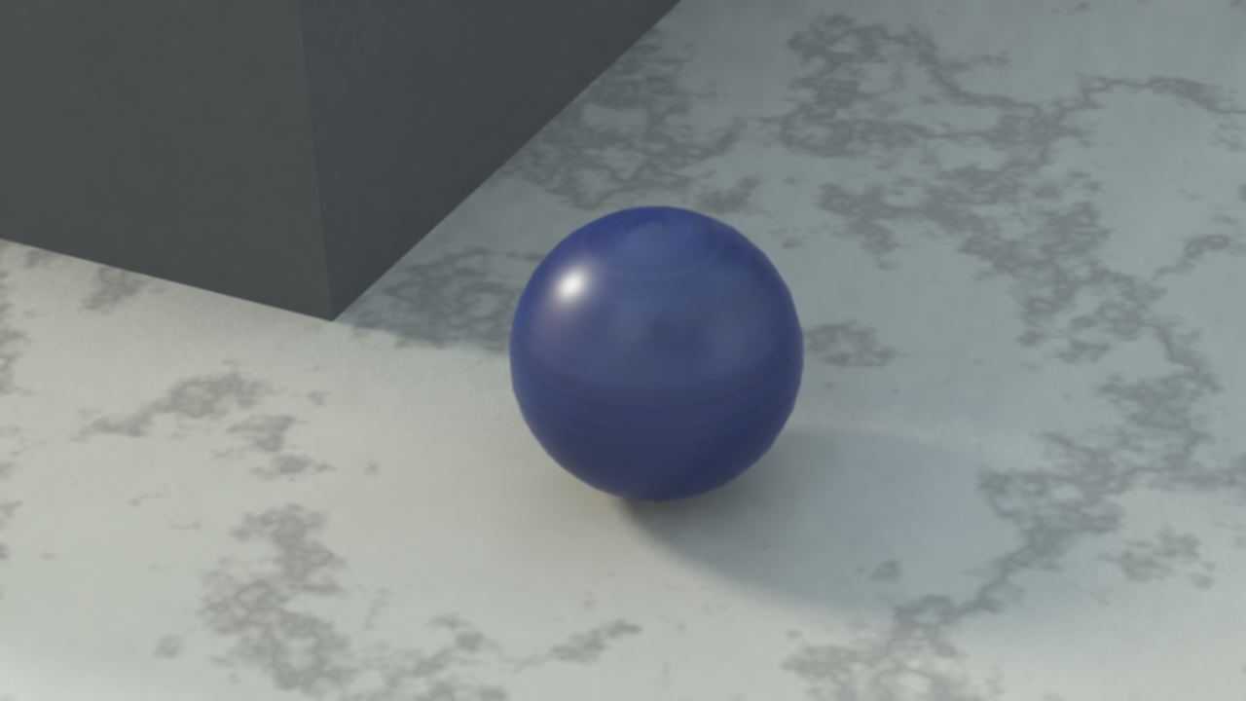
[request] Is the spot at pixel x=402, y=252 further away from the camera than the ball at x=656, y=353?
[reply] Yep
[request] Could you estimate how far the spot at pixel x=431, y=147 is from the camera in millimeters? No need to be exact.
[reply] Relative to the camera, the spot at pixel x=431, y=147 sits at a depth of 517 mm.
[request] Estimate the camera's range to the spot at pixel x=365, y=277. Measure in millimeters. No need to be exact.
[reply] From where the picture was taken, the spot at pixel x=365, y=277 is about 507 mm away.
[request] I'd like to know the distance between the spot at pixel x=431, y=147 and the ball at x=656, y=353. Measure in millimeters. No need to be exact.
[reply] A string stretched from the spot at pixel x=431, y=147 to the ball at x=656, y=353 would measure 104 mm.
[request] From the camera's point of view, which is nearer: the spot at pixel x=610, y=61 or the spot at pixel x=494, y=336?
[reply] Checking the spot at pixel x=610, y=61 against the spot at pixel x=494, y=336, the one with less depth is the spot at pixel x=494, y=336.
